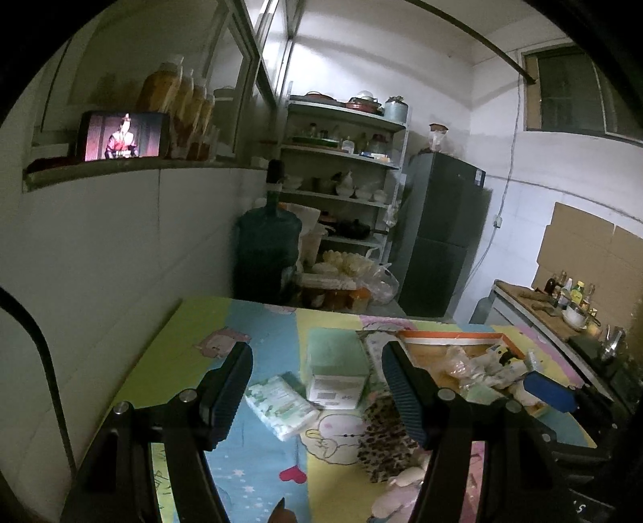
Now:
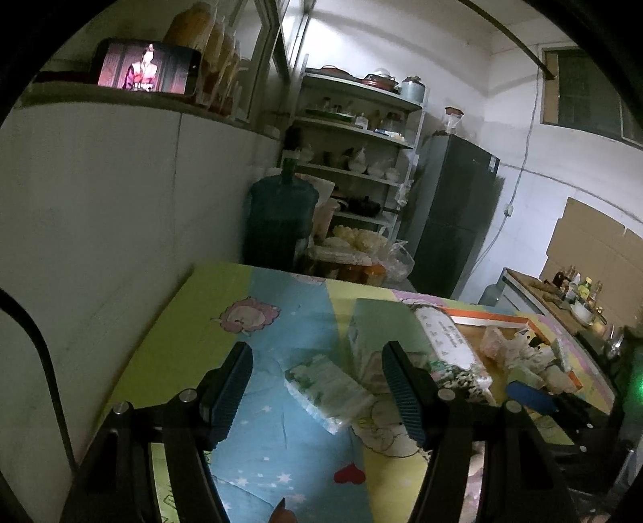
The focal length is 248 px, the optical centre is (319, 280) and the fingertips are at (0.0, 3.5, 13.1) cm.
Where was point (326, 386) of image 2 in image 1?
[276, 401]
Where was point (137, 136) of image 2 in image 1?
[122, 197]
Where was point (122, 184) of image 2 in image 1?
[114, 238]
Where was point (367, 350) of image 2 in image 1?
[313, 372]
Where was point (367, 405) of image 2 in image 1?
[311, 418]
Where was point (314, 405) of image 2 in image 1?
[266, 416]
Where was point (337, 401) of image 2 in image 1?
[284, 414]
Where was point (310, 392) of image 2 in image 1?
[263, 405]
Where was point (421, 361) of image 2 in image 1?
[362, 382]
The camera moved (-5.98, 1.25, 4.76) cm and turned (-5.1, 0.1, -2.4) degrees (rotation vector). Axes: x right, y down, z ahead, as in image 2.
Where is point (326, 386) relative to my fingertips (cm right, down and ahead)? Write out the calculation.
Match in image 1: (276, 401)
Lens distortion: too large to triangulate
Estimated depth ≈ 21.3 cm
Right of the camera ≈ 0.7 cm
Down from the camera ≈ 9.7 cm
Offset = (right, down, depth) - fingertips = (0.7, 9.7, 21.3) - (0.0, 3.5, 13.1) = (0.7, 6.2, 8.2) cm
Between the fingers? no
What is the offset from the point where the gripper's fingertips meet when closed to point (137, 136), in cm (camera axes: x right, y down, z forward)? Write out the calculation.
Match in image 1: (122, 197)
Lens distortion: too large to triangulate
Estimated depth ≈ 16.8 cm
Right of the camera ≈ -18.7 cm
Down from the camera ≈ -14.8 cm
Offset = (right, down, depth) - fingertips = (-18.7, -14.8, 16.8) - (0.0, 3.5, 13.1) = (-18.7, -18.3, 3.7) cm
Between the fingers? no
